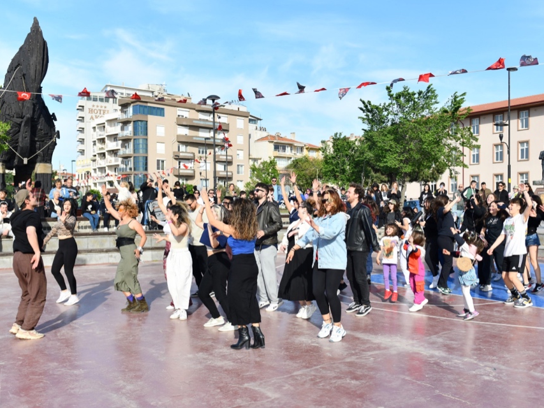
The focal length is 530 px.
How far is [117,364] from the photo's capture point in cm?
576

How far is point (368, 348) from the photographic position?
6254 mm

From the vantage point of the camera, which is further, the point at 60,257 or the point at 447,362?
the point at 60,257

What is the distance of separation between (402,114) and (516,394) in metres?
41.9

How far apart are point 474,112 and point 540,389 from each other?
59.5 m

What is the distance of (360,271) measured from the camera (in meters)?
7.77

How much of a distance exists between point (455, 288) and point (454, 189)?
2273 inches

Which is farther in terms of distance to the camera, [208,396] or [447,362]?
[447,362]

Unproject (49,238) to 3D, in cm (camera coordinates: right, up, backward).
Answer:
(-329, -51, -788)

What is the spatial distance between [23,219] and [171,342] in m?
2.41

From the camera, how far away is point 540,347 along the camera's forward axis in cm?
625

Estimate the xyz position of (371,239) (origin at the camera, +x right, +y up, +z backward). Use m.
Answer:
(1.44, -0.51, -7.56)

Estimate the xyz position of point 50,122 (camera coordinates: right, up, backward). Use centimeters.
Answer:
(-1377, 509, -3304)

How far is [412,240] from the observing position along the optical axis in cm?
876

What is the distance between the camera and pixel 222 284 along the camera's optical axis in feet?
23.5

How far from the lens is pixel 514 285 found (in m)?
8.61

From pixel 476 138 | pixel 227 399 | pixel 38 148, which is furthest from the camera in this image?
pixel 476 138

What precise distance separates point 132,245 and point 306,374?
4.10 m

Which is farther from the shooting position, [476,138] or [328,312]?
[476,138]

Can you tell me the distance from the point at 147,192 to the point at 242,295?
1241 centimetres

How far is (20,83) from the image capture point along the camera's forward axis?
3176cm

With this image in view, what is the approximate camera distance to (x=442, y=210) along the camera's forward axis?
9.43m

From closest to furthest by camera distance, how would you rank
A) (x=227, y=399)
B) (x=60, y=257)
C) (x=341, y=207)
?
(x=227, y=399), (x=341, y=207), (x=60, y=257)
